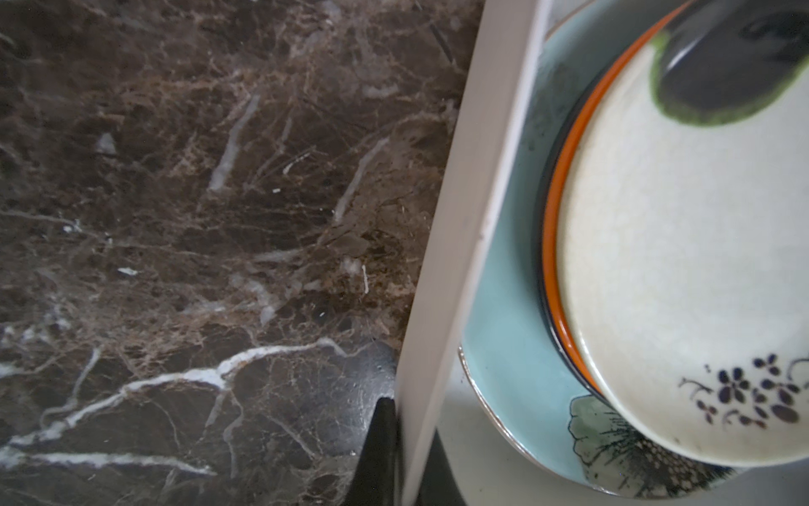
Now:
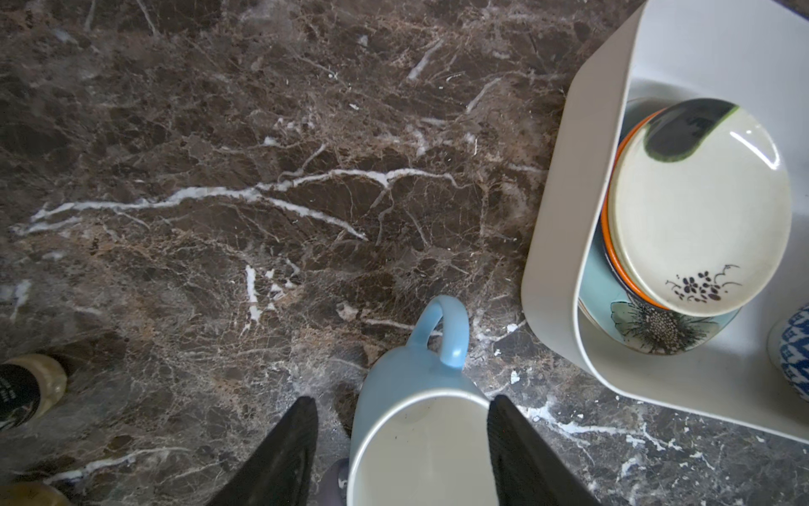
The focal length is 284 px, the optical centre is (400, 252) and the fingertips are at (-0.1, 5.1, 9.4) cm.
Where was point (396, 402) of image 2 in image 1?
out of view
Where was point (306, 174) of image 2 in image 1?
[84, 404]
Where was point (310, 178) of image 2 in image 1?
[93, 408]
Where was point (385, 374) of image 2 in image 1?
out of view
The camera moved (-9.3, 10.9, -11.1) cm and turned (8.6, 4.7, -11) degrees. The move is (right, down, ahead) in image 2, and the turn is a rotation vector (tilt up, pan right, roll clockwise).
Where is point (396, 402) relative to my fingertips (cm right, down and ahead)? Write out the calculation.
Match in image 1: out of view, so can't triangulate
Depth: about 12.0 cm
Right of the camera: about -0.2 cm
Down from the camera: about 5.9 cm
From the fingertips = (right, down, depth) - fingertips = (-0.2, 5.9, 12.0) - (-0.1, 5.1, 9.4) = (-0.1, 0.8, 2.6) cm
Between the fingers? no
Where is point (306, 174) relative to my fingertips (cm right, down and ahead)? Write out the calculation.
Match in image 1: (84, 404)
Lens distortion: small
Without the rotation = (84, 404) rotated by (-8.6, -4.7, 11) degrees = (-40, 404)
Disparity in x = -40 - 306 = -346 px
Pixels from centre = -40 - 400 = -440 px
Depth = (focal length * move right - pixels from centre * move ahead) / disparity = (284 * (-9.3) - (-440) * (-11.1)) / (-346) = (-2641.2 - 4884) / (-346) = -7525.2 / (-346) = 21.7 cm
Right of the camera: about -7.2 cm
Down from the camera: about -5.6 cm
From the fingertips = (right, down, depth) - fingertips = (-7.2, -5.6, 21.7) - (-0.1, 5.1, 9.4) = (-7.1, -10.7, 12.3) cm
Between the fingers? no
